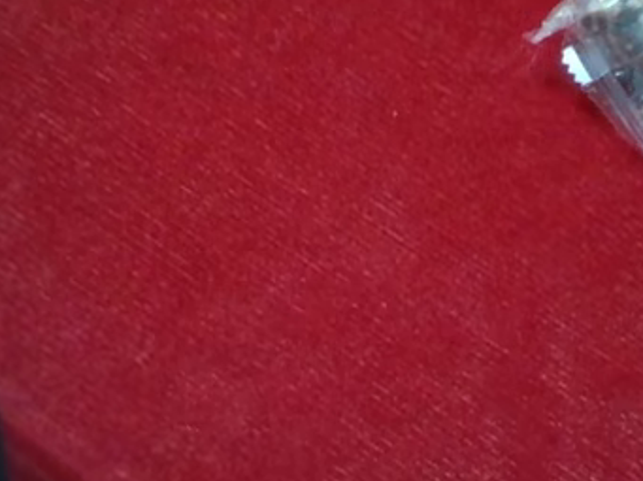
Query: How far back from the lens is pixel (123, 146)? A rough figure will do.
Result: About 32 centimetres
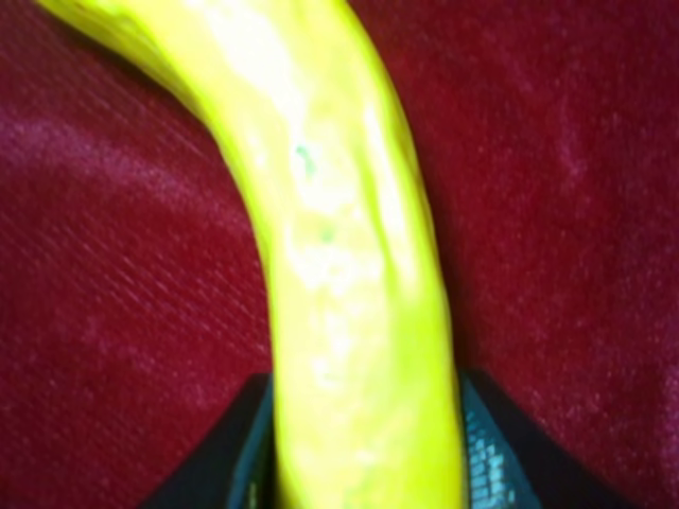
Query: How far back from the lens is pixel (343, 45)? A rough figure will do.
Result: About 10 centimetres
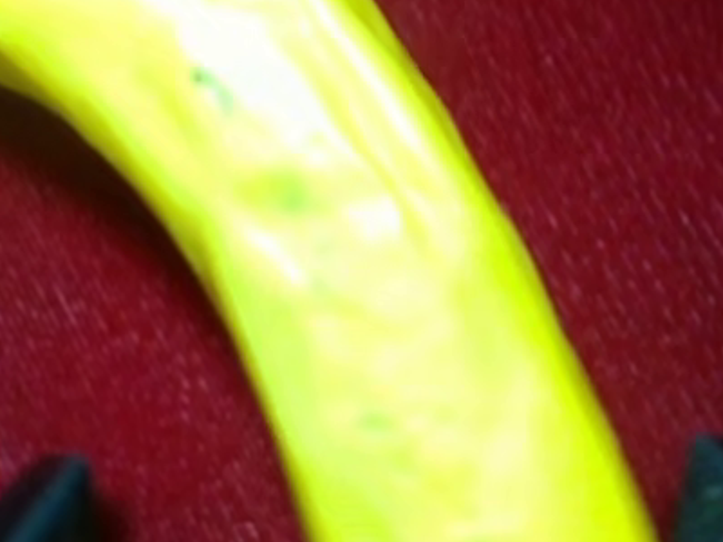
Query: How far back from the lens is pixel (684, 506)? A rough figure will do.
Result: About 10 centimetres
